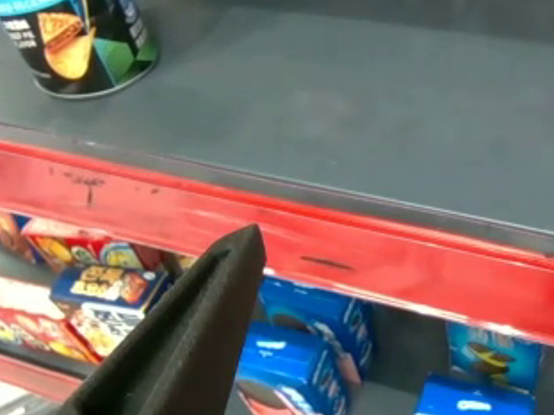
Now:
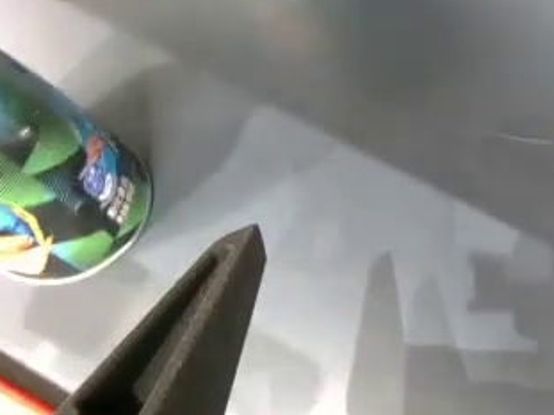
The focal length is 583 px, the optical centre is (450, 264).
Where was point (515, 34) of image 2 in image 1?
out of view
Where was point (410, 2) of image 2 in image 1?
out of view
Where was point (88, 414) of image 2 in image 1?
on the gripper
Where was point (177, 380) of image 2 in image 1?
on the gripper
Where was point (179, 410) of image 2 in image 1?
on the gripper
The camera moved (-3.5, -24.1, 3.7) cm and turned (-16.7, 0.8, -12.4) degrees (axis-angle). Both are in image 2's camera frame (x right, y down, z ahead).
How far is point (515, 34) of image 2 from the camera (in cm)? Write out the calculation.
Same point in image 1: out of view, so can't triangulate
Estimated depth ≈ 28.2 cm
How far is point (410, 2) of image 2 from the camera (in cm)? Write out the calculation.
Same point in image 1: out of view, so can't triangulate
Estimated depth ≈ 28.8 cm
